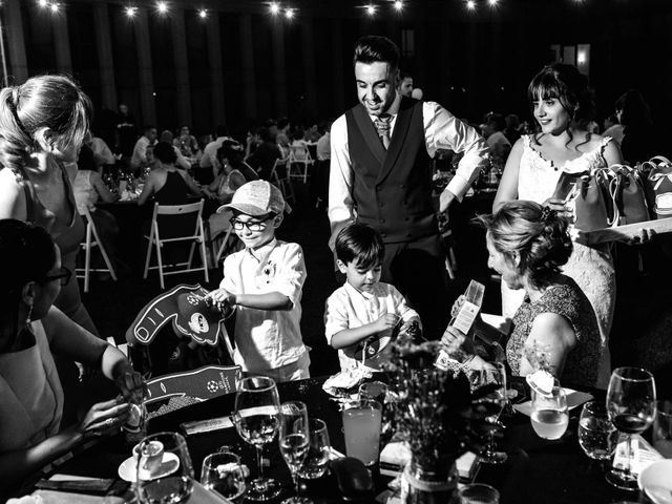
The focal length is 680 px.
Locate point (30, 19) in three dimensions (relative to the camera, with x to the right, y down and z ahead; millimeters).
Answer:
(-6935, -5288, 15422)

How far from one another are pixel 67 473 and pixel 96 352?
68 cm

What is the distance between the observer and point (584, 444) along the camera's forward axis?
5.43 feet

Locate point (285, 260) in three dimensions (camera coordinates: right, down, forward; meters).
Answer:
(-0.22, 0.04, 2.95)

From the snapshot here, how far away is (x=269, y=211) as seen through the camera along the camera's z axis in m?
2.91

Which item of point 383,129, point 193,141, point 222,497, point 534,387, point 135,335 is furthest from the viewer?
point 193,141

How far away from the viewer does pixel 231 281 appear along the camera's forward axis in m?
3.00

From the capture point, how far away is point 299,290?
9.58 feet

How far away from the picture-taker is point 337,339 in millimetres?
2773

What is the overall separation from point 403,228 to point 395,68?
0.74 meters

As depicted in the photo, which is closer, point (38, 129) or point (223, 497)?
point (223, 497)

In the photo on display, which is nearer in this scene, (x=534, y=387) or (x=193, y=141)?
(x=534, y=387)

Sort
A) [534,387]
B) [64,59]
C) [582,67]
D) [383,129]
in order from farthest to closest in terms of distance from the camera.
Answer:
[582,67] > [64,59] > [383,129] > [534,387]

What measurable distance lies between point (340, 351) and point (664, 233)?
1.81m

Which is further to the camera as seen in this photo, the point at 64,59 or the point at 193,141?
the point at 64,59

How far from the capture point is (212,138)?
591 inches

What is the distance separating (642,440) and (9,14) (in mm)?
16081

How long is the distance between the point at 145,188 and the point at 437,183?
2813 mm

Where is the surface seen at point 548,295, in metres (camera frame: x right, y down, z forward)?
(0.71, 0.15, 2.27)

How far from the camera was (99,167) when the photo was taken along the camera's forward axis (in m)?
8.91

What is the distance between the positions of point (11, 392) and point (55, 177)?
1.24 meters

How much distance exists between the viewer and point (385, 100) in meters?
3.05

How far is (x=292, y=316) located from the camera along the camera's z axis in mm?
3004
